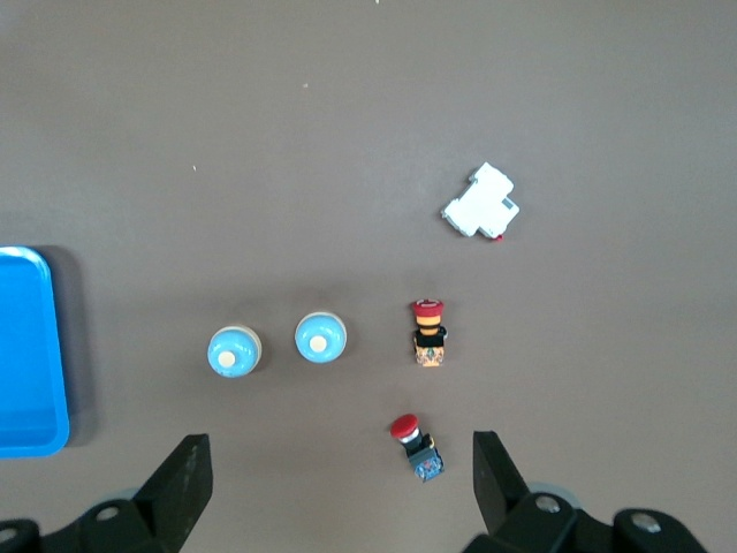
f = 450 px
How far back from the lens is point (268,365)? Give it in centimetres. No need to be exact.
57 centimetres.
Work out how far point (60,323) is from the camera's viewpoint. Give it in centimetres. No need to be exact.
56 centimetres.
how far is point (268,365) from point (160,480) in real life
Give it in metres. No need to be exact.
0.46 metres.
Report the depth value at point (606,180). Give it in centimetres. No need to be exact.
54 centimetres.
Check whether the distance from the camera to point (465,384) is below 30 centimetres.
No.
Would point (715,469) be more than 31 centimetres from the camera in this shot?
Yes.
